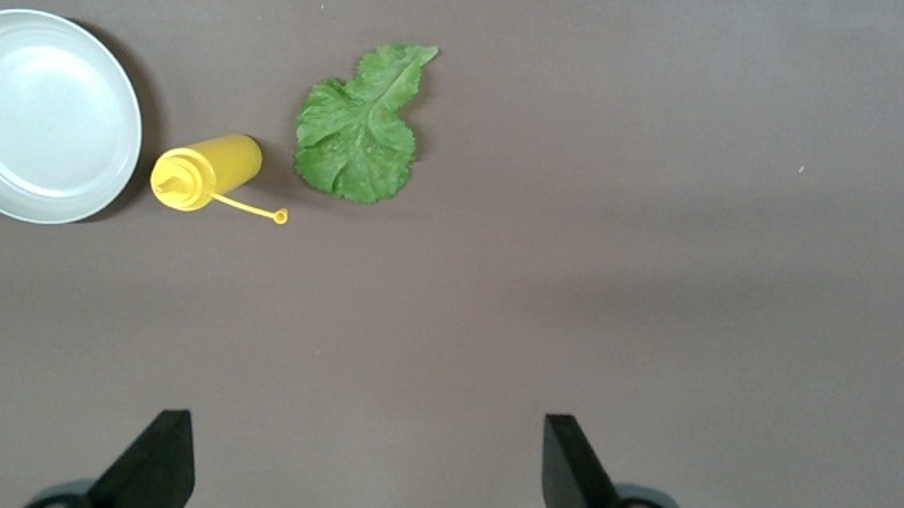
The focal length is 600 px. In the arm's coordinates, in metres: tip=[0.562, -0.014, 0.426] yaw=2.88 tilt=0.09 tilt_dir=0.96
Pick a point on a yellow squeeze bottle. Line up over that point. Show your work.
Yellow squeeze bottle: pixel (195, 176)
Where the gripper would land: (410, 186)
Gap right in the image ≈ -0.153 m
Gap up in the image ≈ 0.033 m
Image right, in the arm's axes = (cos(yaw), sin(yaw)) = (cos(2.88), sin(2.88)) = (-0.966, 0.259)
Image up, in the arm's axes = (-sin(yaw), cos(yaw)) = (-0.259, -0.966)
Move = gap right × image right + gap up × image up = -0.153 × (-0.966, 0.259) + 0.033 × (-0.259, -0.966) = (0.139, -0.072) m
New position = tip + move = (0.562, -0.014) + (0.139, -0.072) = (0.701, -0.086) m
Distance to move = √(0.139² + (-0.072)²) = 0.157 m
Lined up before the move (within 0.02 m)? 0.157 ≥ 0.02, so no
